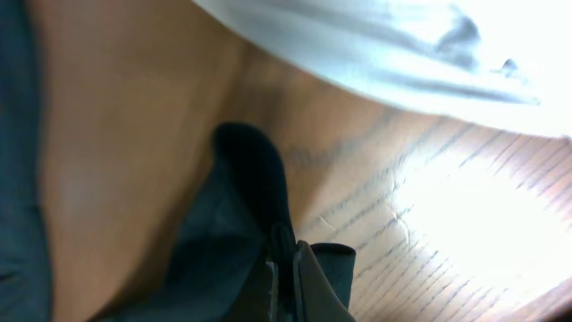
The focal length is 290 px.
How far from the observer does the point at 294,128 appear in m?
0.180

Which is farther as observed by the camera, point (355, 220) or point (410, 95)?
point (355, 220)

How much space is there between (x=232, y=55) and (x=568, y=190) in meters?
0.203

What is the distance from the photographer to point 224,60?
175 millimetres

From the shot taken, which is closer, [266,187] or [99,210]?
[266,187]

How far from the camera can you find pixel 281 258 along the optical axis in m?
0.083

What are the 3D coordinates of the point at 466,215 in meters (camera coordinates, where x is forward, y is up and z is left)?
(0.174, -0.034, -0.111)

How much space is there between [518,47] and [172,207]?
9.00 inches

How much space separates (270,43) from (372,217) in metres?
0.124

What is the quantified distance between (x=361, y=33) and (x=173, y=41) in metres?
0.113

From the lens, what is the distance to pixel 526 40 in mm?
124

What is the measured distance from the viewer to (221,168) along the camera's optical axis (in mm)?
201

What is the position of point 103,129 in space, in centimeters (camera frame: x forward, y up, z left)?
(21.3, 2.2, 13.3)

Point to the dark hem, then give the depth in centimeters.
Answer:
[246, 170], 19.5 centimeters

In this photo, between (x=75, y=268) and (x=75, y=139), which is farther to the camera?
(x=75, y=268)

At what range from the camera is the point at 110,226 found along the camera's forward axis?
0.809 feet

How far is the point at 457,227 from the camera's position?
0.178m

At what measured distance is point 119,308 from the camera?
0.928ft

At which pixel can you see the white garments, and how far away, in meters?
(384,45), 0.138 meters
